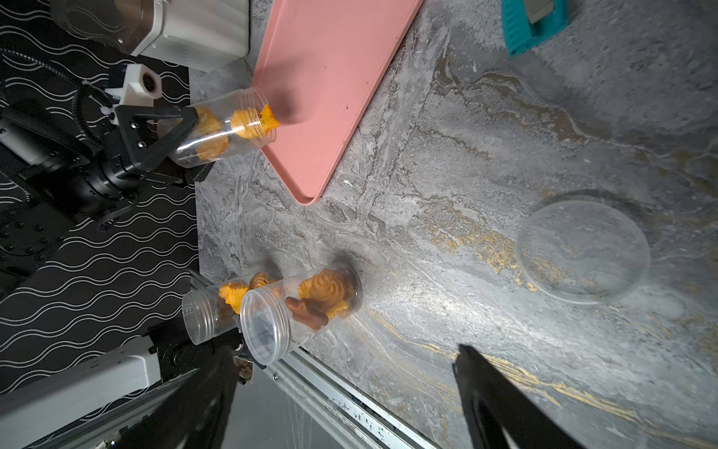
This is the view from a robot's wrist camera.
The longest measurement of the jar @ (295, 307) is around 13.6 centimetres.
In the depth comparison of the pink tray @ (330, 45) and the jar @ (295, 307), the closer one is the jar.
